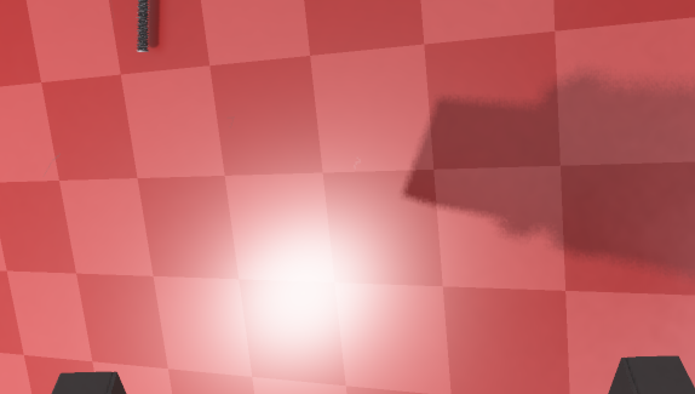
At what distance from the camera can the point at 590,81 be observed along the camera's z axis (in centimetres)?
13.7

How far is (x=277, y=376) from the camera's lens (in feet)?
0.59

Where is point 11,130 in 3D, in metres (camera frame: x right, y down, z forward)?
(-0.093, -0.018, 0.198)

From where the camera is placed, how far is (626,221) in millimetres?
140

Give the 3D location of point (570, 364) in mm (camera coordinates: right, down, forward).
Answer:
(48, 36, 151)

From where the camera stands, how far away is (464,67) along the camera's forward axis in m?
0.15

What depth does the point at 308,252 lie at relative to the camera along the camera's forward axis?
170mm

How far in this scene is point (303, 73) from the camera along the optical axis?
16.0cm

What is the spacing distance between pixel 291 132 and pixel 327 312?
4.4 cm

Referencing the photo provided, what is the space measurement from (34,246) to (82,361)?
1.41 inches

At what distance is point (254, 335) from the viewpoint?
0.18 m

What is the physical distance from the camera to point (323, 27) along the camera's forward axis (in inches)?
6.13

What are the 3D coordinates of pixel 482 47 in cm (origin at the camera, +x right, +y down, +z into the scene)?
(2.7, -3.0, 14.3)

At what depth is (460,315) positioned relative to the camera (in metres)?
0.16

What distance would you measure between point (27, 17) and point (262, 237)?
0.280 ft
